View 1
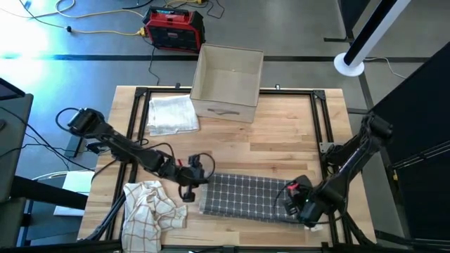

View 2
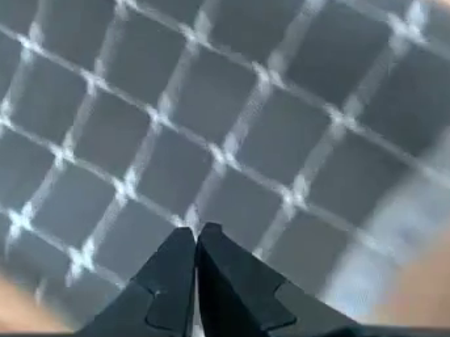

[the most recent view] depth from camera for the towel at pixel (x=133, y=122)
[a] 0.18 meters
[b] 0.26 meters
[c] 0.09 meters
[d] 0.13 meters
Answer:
[a]
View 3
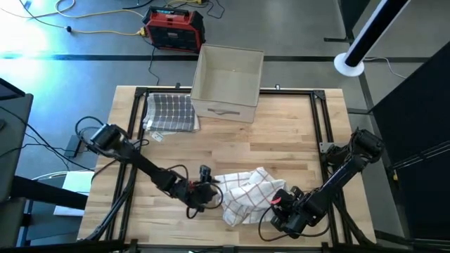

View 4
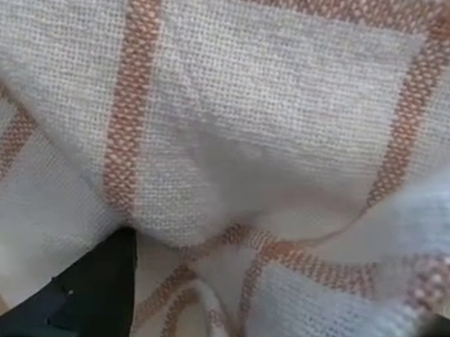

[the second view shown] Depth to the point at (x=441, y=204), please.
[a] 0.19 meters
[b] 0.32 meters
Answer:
[a]
